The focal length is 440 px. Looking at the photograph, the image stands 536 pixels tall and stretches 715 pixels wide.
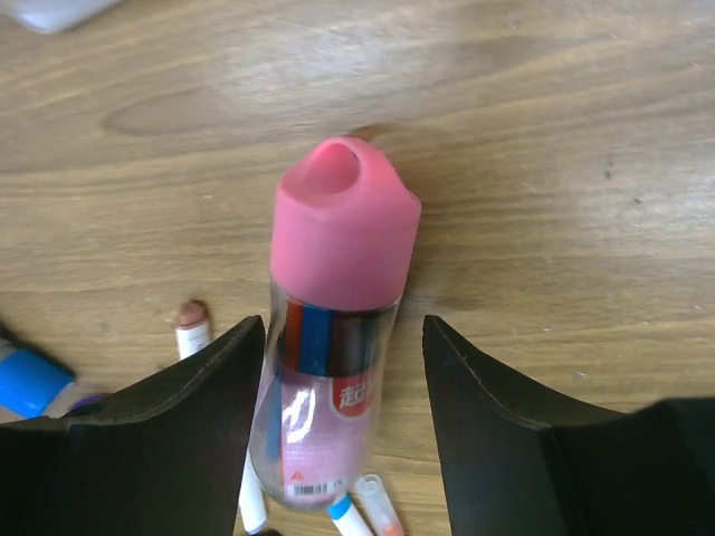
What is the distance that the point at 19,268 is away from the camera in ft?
0.69

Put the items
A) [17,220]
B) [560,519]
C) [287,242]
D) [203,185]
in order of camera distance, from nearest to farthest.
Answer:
[560,519] → [287,242] → [203,185] → [17,220]

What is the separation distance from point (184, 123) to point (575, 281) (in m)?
0.14

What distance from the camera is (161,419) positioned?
7.3cm

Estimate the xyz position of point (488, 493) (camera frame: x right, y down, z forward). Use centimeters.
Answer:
(2.2, 3.8, 7.5)

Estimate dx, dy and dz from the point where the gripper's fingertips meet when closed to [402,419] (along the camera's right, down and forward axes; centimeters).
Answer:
(2.5, 4.6, 4.4)

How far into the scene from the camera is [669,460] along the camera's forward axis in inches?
1.41

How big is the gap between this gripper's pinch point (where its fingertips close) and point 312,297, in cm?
2.9

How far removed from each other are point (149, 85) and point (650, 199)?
166mm

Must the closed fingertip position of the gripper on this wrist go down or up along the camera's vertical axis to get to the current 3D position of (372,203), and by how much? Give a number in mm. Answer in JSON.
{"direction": "up", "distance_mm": 37}

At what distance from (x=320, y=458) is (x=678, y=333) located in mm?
127

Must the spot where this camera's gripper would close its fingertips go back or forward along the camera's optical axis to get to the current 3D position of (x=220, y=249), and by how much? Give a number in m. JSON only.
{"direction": "forward", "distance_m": 0.026}

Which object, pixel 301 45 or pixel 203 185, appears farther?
pixel 203 185

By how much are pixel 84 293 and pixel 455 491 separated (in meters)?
0.19

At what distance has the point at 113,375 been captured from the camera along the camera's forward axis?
230 millimetres

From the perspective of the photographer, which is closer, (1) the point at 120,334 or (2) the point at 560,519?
(2) the point at 560,519

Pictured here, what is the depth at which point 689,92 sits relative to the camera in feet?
0.37

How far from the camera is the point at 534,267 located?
14.6 centimetres

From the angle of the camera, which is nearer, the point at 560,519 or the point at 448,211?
the point at 560,519

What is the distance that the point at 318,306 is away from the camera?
0.406 ft

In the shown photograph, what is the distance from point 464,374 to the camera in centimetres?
9.4

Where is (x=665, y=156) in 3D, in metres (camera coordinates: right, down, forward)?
(0.086, -0.032, 0.122)

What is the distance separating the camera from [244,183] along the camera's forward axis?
0.520ft

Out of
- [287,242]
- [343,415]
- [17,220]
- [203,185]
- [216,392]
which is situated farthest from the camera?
[17,220]

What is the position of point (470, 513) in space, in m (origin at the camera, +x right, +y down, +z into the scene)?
(0.022, 0.049, 0.088)

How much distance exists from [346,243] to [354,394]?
53mm

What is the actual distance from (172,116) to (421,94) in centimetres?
8.8
